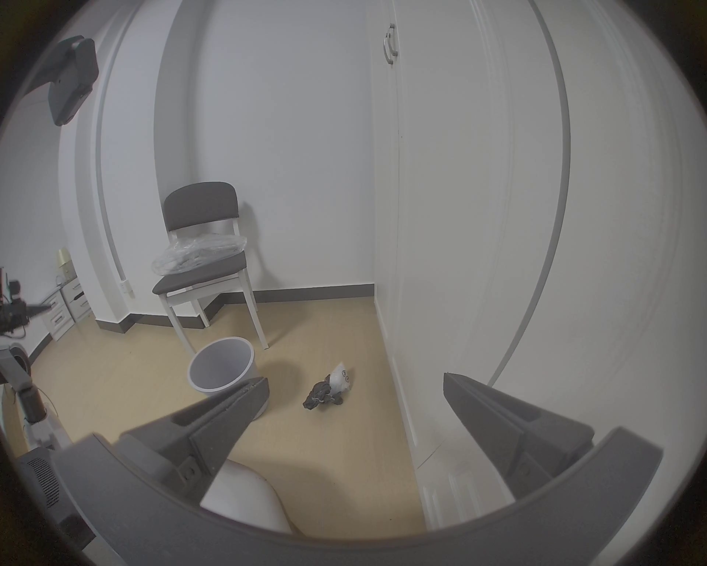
How far from the camera would you say the spot at (356, 344) is?

Roughly 89.6 cm.

Is the spot at (319, 449) more distant from the camera than 23 cm? (Y/N)

Y.

Which is further off, the spot at (471, 230) or the spot at (401, 317)?

The spot at (401, 317).

I want to know how far the spot at (393, 308) is from the camera.

Roughly 59.3 cm.

What's the depth to the spot at (416, 404)?

Roughly 38.8 cm.

What depth would a depth sensor at the camera report for the spot at (233, 142)?

Roughly 78.9 cm.

Now find how far the spot at (356, 344) is from the spot at (401, 317).

Roughly 44.8 cm.

